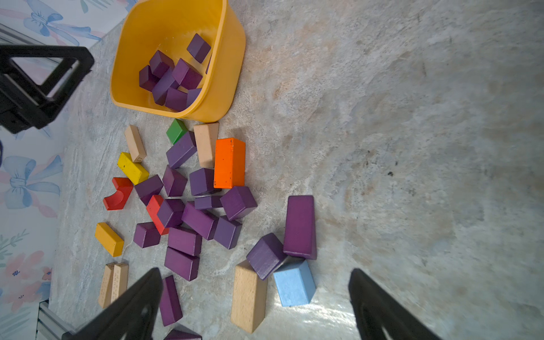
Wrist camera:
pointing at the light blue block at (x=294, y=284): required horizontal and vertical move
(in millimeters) 35 mm to the right; 102 mm down
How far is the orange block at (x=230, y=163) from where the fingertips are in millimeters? 173 mm
